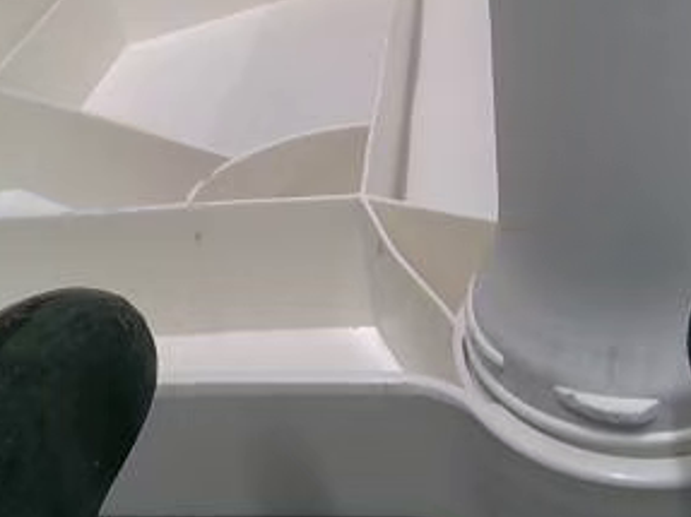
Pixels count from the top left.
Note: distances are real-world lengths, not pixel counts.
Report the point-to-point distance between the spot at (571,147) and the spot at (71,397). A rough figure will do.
Approx. 6 cm
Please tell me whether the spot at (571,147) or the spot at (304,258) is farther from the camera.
The spot at (304,258)
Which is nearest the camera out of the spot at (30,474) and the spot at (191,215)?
The spot at (30,474)
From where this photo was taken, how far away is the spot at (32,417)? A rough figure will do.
Approx. 7 cm
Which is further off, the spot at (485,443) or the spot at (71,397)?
The spot at (485,443)
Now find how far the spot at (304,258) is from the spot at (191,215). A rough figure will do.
Approx. 2 cm
